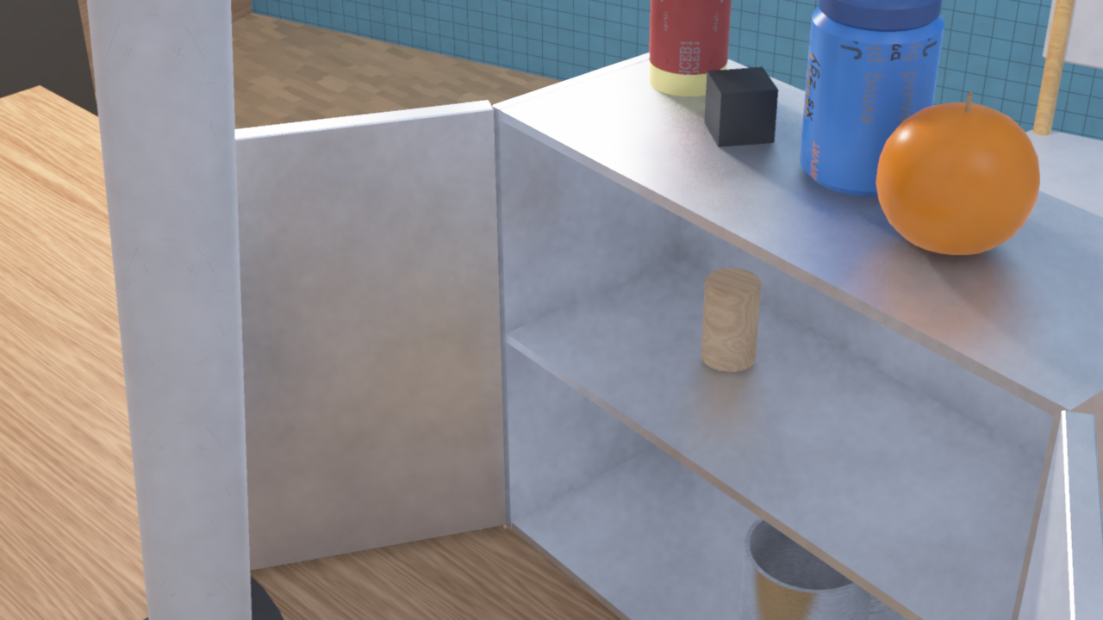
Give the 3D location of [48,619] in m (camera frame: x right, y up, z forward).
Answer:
(-0.353, -0.218, 1.064)

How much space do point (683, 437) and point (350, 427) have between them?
249mm

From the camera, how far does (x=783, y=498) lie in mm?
892

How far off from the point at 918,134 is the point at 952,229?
2.01 inches

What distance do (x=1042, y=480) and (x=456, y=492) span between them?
506 millimetres

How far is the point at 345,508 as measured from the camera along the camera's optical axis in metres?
1.09

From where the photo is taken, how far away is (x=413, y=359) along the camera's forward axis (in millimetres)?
1040

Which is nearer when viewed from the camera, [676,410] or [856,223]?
[856,223]

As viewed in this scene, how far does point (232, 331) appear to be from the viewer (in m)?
0.71

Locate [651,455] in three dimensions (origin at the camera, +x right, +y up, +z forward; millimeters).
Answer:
(80, -115, 1203)

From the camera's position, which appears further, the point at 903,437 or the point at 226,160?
the point at 903,437

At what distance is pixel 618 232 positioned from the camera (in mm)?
1076

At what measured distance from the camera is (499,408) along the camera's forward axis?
3.547 ft

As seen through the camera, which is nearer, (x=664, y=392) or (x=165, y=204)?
(x=165, y=204)

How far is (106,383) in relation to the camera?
1.31 m

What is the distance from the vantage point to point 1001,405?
3.054ft

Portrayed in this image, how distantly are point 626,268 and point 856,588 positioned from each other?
286 millimetres
